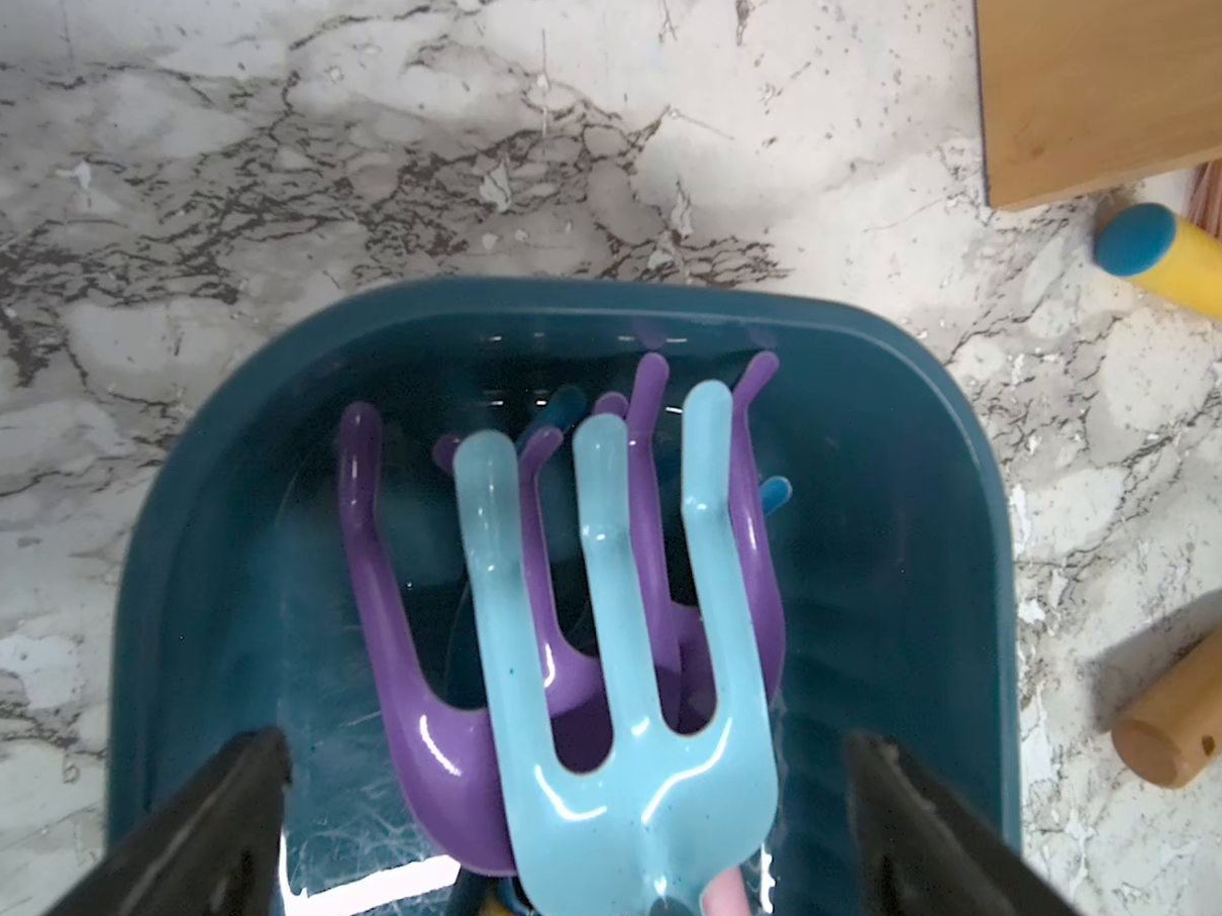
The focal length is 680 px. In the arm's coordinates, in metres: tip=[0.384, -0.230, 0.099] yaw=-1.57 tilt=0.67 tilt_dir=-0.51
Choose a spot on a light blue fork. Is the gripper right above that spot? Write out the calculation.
Light blue fork: pixel (615, 709)
Spot straight below the gripper: (501, 697)
Offset right in the image ≈ 0.021 m
Offset up in the image ≈ -0.004 m
Image right, in the arm's axes = (cos(yaw), sin(yaw)) = (cos(-1.57), sin(-1.57)) = (0.001, -1.000)
Image up, in the arm's axes = (-sin(yaw), cos(yaw)) = (1.000, 0.001)
Move = offset right × image right + offset up × image up = 0.021 × (0.001, -1.000) + (-0.004) × (1.000, 0.001) = (-0.004, -0.021) m
Goal = tip + move = (0.384, -0.230) + (-0.004, -0.021) = (0.380, -0.251) m
Length of the move = √((-0.004)² + (-0.021)²) = 0.021 m
Lined up (within 0.02 m)? 0.021 ≥ 0.02, so no
